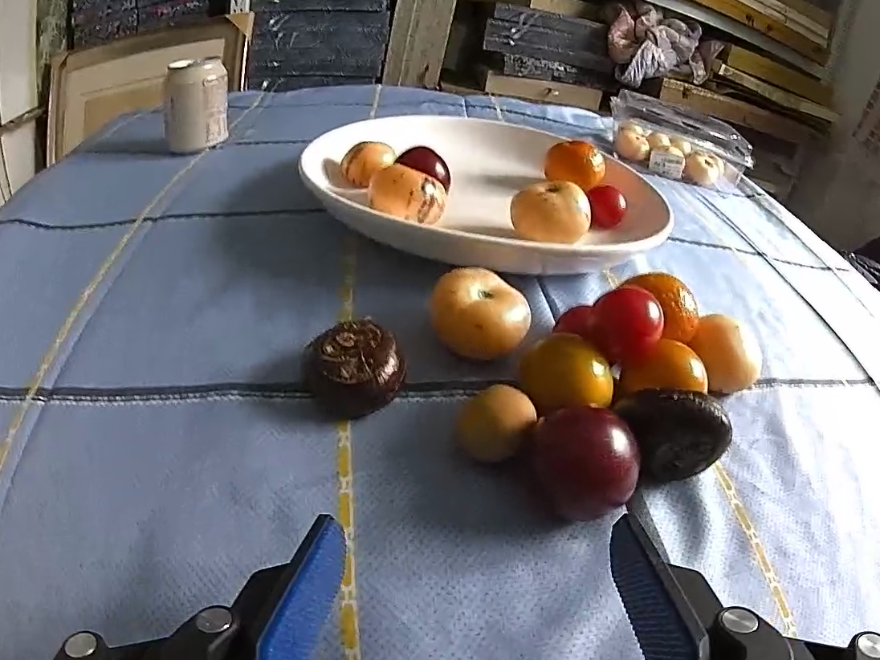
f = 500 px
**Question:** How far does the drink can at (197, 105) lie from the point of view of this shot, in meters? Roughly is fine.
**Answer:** 0.33

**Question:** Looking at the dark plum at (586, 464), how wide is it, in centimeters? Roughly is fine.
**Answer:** 4

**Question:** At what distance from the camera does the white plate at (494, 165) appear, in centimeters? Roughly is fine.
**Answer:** 39

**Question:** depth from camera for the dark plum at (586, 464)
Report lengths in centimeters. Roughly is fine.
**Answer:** 15

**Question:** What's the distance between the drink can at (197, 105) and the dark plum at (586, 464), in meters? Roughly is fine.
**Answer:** 0.44

